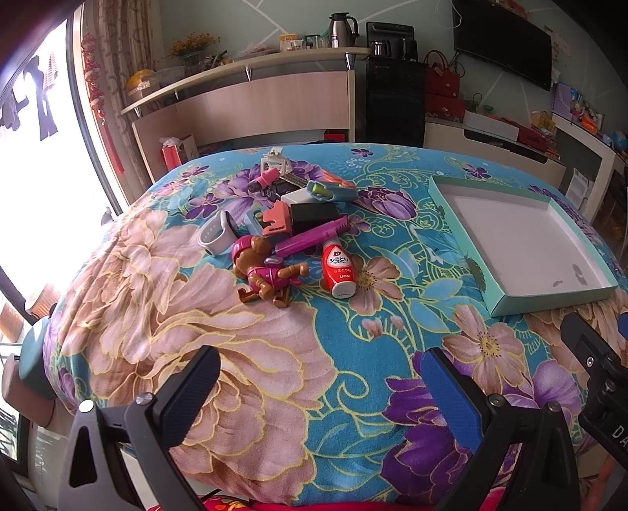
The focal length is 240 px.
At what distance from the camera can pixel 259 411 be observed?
0.483 feet

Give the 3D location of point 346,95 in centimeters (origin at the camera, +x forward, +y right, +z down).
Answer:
(115.4, 17.0, -110.3)

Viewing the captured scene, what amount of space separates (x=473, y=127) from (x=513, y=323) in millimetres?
1568

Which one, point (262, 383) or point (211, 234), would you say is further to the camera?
point (211, 234)

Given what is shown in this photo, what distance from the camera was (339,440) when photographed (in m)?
0.131

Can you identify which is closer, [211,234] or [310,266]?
[310,266]

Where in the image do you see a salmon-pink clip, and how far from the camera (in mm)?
(276,219), 267 mm

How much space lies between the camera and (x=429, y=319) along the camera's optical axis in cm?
18.6

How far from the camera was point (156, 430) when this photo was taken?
0.172ft

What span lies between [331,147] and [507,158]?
148.7 centimetres

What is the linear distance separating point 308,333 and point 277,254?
0.096 m

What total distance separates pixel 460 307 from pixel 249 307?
192 millimetres

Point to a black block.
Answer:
[314,216]

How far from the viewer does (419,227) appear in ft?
0.904

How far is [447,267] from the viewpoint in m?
0.226

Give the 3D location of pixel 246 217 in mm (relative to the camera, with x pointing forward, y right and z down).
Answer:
(285, -91, -75)

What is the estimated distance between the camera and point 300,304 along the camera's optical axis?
0.208 metres

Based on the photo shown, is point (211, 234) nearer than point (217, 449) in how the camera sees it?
No

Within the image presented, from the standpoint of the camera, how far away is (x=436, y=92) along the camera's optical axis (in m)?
1.073
